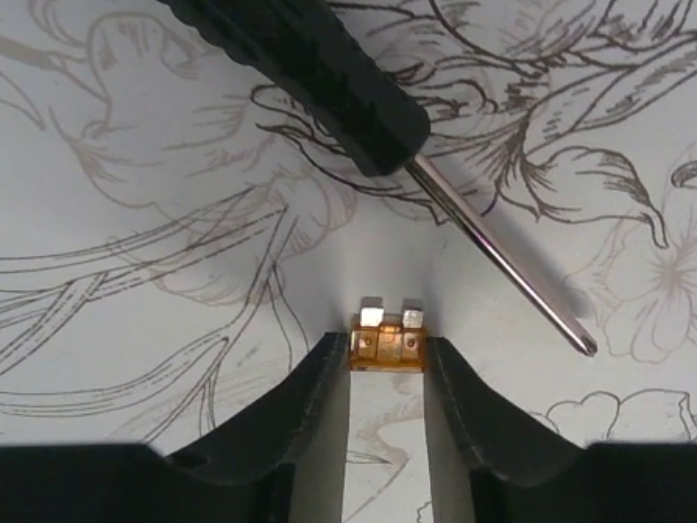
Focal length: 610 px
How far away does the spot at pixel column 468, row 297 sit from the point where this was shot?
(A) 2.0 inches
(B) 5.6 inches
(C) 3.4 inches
B
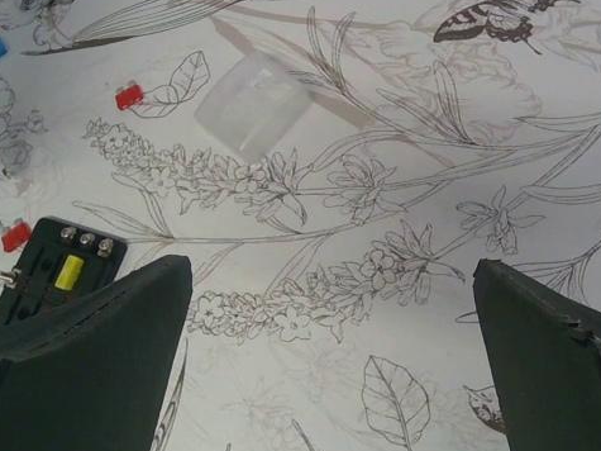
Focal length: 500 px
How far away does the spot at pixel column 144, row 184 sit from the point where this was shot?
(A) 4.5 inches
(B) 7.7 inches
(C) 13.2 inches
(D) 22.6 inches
C
